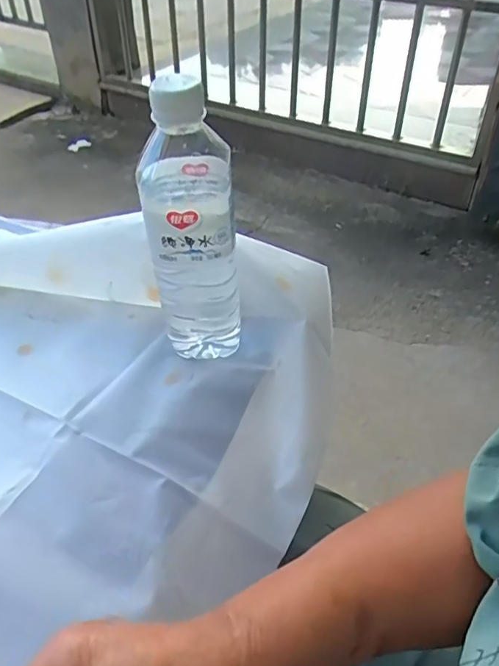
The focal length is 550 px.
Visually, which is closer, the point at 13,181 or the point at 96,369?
the point at 96,369

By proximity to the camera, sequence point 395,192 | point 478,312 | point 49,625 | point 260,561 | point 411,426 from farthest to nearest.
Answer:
point 395,192, point 478,312, point 411,426, point 260,561, point 49,625

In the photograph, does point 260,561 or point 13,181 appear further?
point 13,181

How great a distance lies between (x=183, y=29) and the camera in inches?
82.70

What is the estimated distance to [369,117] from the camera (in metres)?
1.986

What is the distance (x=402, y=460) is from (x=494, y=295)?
56.5cm

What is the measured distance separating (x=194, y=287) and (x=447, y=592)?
9.85 inches

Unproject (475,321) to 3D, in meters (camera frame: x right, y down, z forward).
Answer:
(0.521, -0.026, 1.265)

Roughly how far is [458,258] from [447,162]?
26.3 centimetres

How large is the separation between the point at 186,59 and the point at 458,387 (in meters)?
1.811

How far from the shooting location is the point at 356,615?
10.66 inches

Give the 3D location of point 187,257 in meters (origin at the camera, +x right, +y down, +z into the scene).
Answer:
(-0.042, -0.052, 0.376)

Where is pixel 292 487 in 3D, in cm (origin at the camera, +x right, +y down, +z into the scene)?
(2.9, 10.7, 37.7)

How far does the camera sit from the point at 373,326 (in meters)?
1.254

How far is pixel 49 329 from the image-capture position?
486 millimetres

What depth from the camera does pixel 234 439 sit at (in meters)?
0.404

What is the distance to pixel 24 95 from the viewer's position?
2.302 meters

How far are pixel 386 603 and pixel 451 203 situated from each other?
1.524 meters

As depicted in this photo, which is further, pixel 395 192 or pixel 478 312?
pixel 395 192

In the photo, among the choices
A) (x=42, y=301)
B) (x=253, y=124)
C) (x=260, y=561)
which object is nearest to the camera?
(x=260, y=561)

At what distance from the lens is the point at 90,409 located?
15.94 inches

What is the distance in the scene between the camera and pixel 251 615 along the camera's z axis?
0.258 meters

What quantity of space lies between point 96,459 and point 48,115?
88.31 inches
